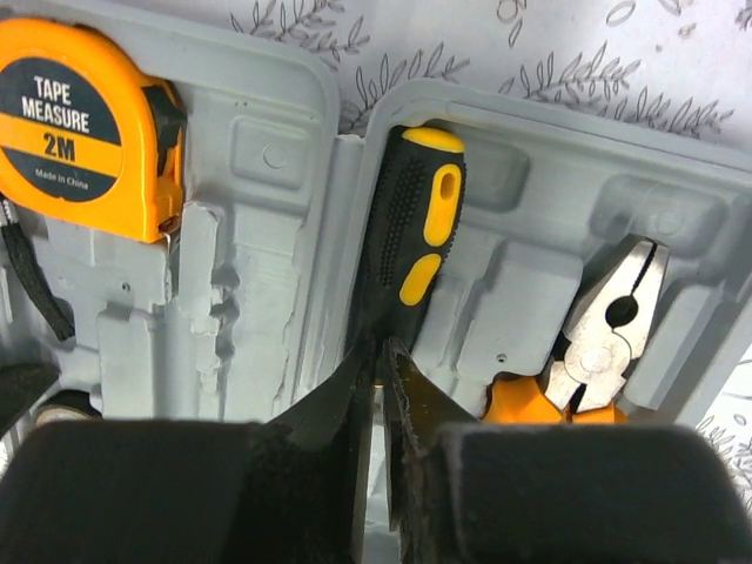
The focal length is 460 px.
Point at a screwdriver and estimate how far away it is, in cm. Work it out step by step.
Location: (411, 223)
Endpoints: (389, 329), (434, 127)
Apparent size = √((434 − 389)² + (329 − 127)²) = 207 px
Actual size ≈ 5.9 cm
Depth = focal length × actual size ÷ apparent size = 460 × 5.9 ÷ 207 = 13.1 cm
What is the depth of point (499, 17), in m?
0.126
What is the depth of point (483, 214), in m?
0.137
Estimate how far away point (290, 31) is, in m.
0.134
